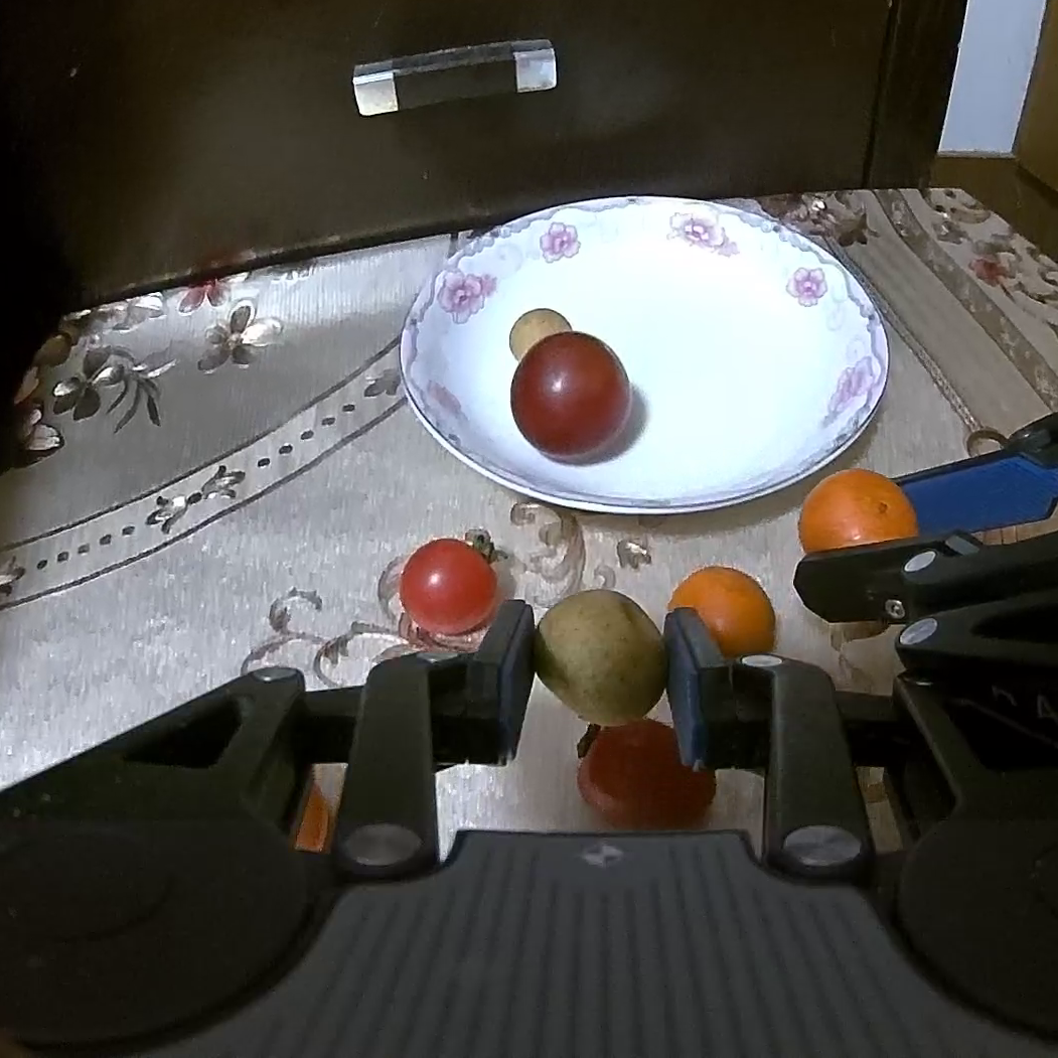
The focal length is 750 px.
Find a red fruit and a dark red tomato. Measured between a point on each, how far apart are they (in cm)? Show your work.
Red fruit: at (635, 778), depth ≈ 16.7 cm
Dark red tomato: at (569, 388), depth ≈ 23.6 cm
Offset across the image ≈ 9.9 cm
Depth offset = 23.6 - 16.7 = 6.9 cm
Distance = √(offset across the image² + depth offset²) = √(9.9² + 6.9²) = 12.1 cm
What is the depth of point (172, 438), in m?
0.276
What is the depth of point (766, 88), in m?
0.339
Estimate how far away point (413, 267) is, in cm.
34.3
